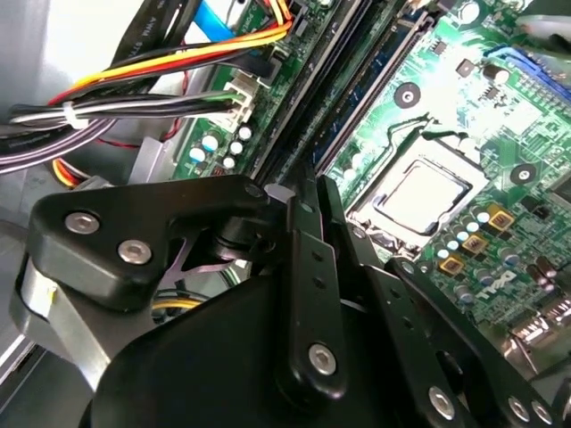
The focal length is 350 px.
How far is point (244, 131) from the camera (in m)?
0.165
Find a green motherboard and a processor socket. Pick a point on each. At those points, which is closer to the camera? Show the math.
Green motherboard: pixel (455, 86), depth ~ 15.8 cm
Processor socket: pixel (429, 182), depth ~ 17.9 cm
Compare the depths: 15.8 < 17.9
Closer to the camera: green motherboard
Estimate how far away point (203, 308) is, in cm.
7.2
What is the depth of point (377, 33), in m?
0.146
